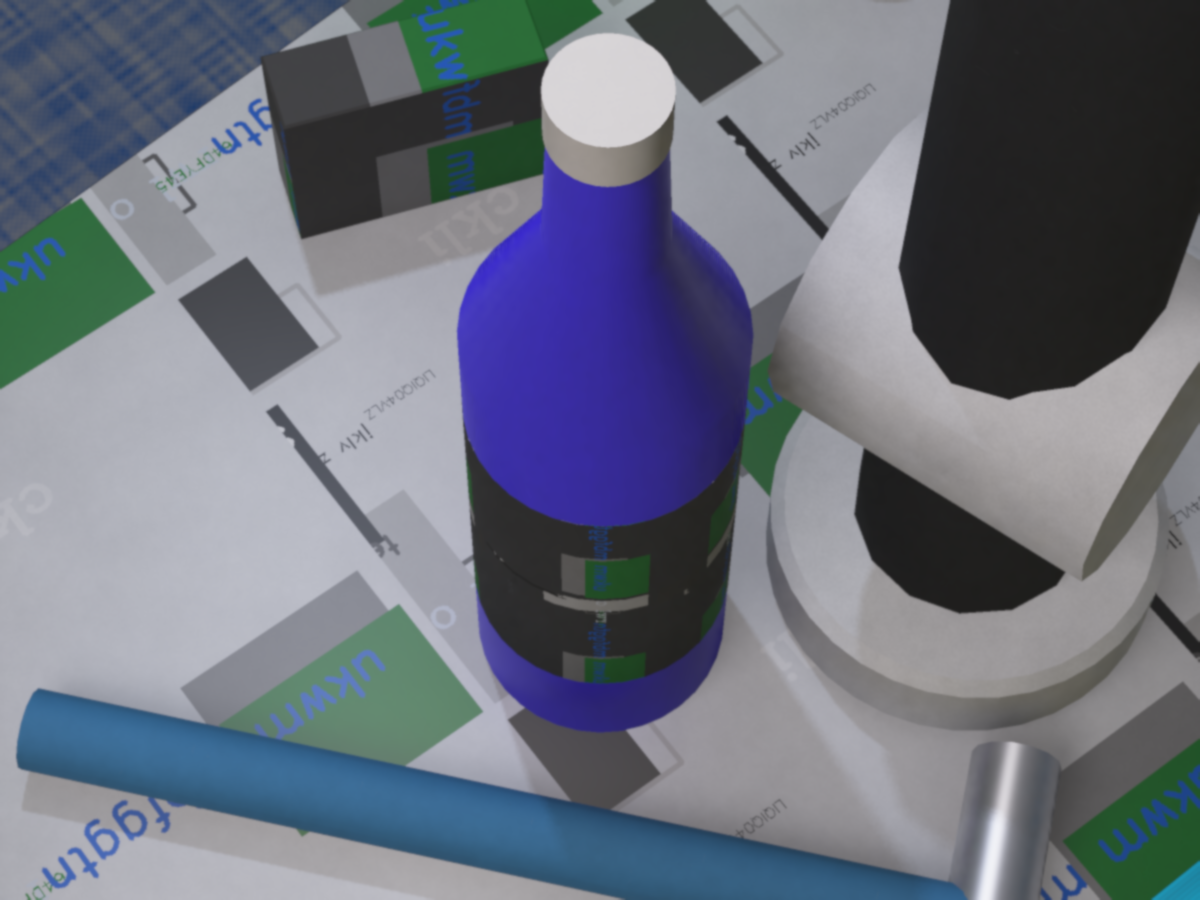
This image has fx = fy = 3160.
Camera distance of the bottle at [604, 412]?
781 mm
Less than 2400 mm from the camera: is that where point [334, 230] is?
yes
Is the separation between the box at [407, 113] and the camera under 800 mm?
no
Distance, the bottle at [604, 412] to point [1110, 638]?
227 mm
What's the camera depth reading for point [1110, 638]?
938 mm
